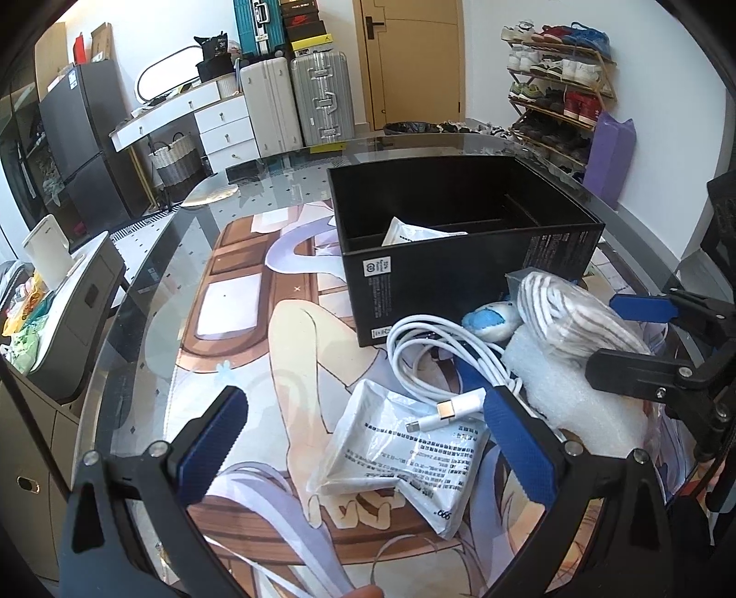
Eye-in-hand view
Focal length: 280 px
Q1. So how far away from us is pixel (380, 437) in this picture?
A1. Pixel (380, 437) sits about 13.3 cm away.

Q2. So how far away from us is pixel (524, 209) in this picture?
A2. Pixel (524, 209) sits about 21.7 cm away.

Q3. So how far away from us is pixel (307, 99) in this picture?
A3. Pixel (307, 99) sits about 135.5 cm away.

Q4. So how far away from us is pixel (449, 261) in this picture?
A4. Pixel (449, 261) sits about 13.6 cm away.

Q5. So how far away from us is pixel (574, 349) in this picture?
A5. Pixel (574, 349) sits about 9.5 cm away.

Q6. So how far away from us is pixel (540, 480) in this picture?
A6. Pixel (540, 480) sits about 6.1 cm away.

